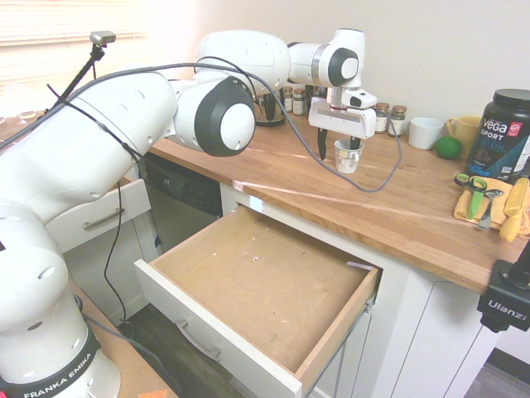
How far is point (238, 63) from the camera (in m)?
0.51
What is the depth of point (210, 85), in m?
0.48
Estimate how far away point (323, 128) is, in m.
0.93
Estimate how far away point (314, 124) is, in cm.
94.1
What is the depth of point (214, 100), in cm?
45.1
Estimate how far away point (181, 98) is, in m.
0.48
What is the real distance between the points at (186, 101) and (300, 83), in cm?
41.9
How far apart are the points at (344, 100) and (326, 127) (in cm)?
10.5
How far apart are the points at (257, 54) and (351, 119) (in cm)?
40.2
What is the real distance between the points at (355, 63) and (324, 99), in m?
0.17
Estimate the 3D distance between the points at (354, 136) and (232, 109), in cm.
50.0
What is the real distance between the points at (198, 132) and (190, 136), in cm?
2.7
